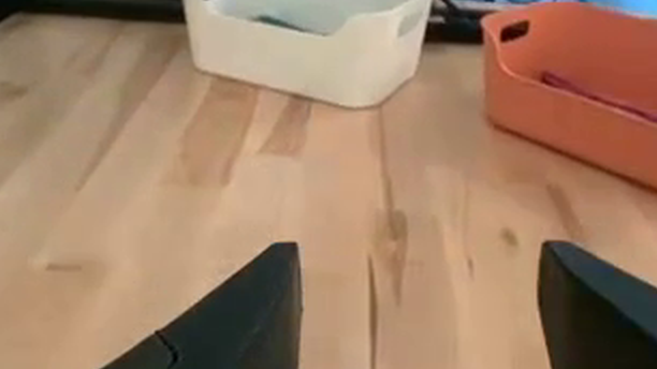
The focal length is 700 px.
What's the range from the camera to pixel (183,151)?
478 mm
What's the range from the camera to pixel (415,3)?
560 mm
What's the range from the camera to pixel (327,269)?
371 mm
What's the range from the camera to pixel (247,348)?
73 mm
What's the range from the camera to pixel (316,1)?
662 mm
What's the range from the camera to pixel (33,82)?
567 mm
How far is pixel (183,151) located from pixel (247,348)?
417 mm
